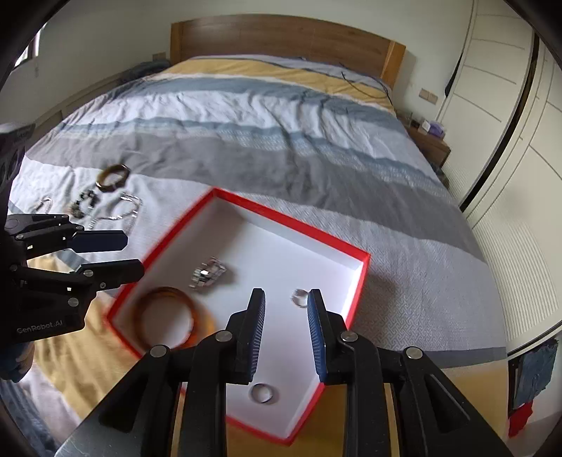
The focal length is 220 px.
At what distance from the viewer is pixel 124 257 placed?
21.8 centimetres

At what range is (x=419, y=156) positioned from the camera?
0.578 m

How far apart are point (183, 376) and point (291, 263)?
193 mm

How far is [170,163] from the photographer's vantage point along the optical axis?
0.341 metres

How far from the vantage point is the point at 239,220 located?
27.3 centimetres

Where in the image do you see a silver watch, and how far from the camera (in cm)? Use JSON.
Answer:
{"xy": [209, 274], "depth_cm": 22.2}

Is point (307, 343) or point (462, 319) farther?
point (462, 319)

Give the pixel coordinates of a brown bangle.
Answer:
(112,178)

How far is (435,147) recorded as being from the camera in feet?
3.838

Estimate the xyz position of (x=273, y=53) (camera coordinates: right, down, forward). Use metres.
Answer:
(-0.092, -1.363, 1.151)

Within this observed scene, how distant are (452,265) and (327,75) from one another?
1.243 m

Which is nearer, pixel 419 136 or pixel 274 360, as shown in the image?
pixel 274 360

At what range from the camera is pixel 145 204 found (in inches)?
10.82

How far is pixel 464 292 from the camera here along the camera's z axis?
0.807 feet

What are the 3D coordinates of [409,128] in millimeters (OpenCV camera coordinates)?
(826, -741, 1141)

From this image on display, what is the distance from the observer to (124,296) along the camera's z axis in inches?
6.60

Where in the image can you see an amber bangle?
[165,320]

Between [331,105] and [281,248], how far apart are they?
2.548 feet

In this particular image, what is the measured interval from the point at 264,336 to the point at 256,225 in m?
0.135
